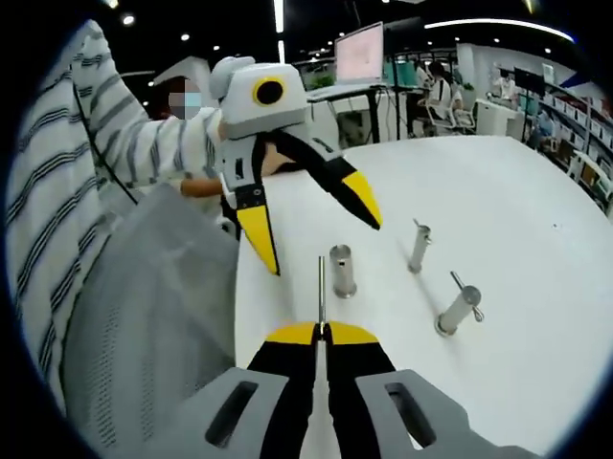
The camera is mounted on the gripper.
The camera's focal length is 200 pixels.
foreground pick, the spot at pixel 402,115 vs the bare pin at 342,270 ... bare pin at 342,270
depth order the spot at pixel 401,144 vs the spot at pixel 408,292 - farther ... spot at pixel 401,144
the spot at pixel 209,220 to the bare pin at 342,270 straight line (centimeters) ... 22.6
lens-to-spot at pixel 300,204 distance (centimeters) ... 36.3
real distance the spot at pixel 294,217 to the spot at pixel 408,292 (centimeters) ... 21.4
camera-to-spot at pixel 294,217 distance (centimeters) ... 33.7
